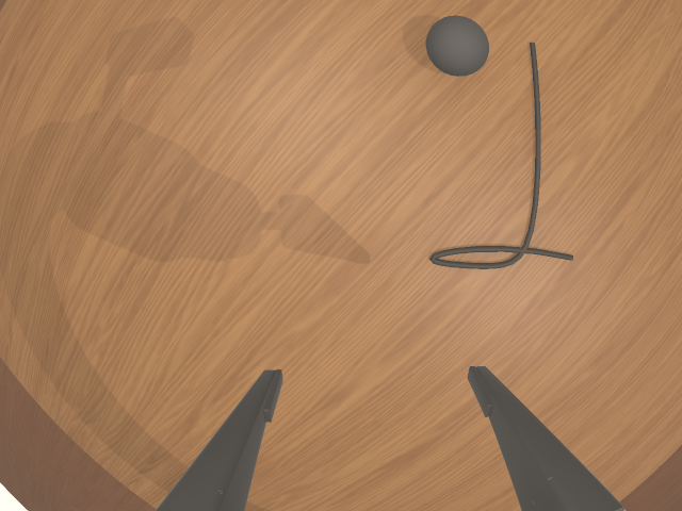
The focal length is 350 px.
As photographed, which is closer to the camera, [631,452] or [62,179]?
[62,179]

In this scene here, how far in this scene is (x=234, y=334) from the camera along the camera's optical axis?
25.5 centimetres

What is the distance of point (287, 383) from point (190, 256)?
0.412 ft

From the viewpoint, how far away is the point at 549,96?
0.648ft

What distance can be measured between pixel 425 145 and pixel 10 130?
1.334 ft

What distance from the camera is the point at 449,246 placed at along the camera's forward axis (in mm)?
228

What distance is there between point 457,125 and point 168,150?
0.20 meters

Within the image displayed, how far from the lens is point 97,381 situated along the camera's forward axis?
0.28 meters

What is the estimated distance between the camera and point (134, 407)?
28.7cm

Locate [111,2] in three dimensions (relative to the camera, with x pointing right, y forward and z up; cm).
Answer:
(-19.9, 19.6, 21.9)

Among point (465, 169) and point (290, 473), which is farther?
point (290, 473)

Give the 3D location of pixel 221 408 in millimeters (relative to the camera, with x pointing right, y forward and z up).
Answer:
(-106, 275, -136)

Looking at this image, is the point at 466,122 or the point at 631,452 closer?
the point at 466,122

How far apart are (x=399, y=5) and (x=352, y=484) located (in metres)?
0.41

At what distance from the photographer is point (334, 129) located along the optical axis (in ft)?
0.71

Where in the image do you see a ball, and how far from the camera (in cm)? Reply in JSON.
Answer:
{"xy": [457, 46], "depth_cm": 16.3}

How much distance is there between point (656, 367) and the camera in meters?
0.24

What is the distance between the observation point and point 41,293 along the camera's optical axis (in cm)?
26.6
